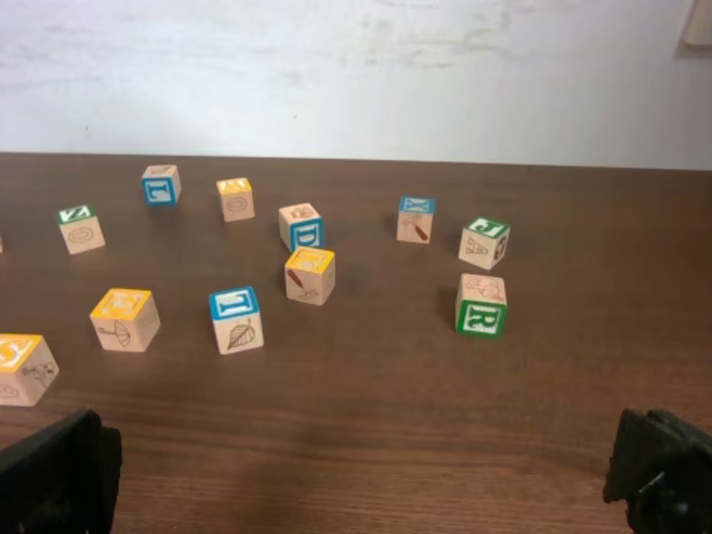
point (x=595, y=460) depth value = 262 millimetres
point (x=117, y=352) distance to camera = 320 millimetres
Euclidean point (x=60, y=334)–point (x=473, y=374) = 286 millimetres
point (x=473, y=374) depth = 311 millimetres
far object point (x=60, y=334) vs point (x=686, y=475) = point (x=60, y=334)
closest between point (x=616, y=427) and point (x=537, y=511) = point (x=616, y=427)
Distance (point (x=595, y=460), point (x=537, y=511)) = 49 millimetres
